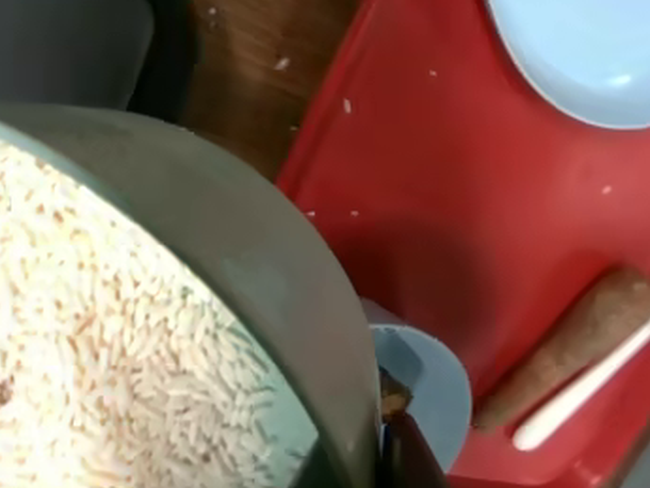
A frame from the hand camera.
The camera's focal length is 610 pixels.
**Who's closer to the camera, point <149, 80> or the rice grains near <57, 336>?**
rice grains near <57, 336>

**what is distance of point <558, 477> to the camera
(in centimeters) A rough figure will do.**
39

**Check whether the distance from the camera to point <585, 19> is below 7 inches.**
no

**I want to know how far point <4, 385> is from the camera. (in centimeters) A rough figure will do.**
12

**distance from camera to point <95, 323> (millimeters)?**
114

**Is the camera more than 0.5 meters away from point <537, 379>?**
no

